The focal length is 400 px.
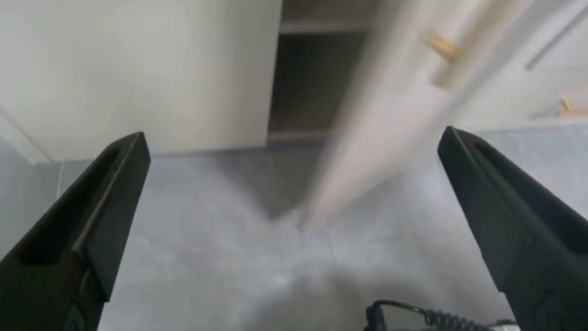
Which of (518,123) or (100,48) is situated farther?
(518,123)

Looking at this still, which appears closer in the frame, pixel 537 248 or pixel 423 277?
pixel 537 248

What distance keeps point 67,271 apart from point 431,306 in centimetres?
78.1

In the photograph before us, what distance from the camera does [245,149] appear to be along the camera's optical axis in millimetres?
797

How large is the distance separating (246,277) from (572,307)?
671 mm

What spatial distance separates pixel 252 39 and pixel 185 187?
336mm

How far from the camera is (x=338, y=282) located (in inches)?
29.06

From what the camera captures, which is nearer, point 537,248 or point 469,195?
point 537,248

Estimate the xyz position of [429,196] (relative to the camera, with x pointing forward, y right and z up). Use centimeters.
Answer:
(82.6, 27.9, -6.4)

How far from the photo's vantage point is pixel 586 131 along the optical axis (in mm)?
958

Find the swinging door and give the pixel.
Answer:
(401, 71)

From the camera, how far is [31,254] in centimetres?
7.9

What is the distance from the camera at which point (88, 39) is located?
1.532ft

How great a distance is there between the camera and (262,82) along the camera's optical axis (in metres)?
0.624

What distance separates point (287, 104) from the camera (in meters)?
0.822

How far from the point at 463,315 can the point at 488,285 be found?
0.084 metres

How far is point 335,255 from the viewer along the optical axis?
751 millimetres

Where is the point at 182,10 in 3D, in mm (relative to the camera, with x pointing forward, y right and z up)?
(455, -133, 186)
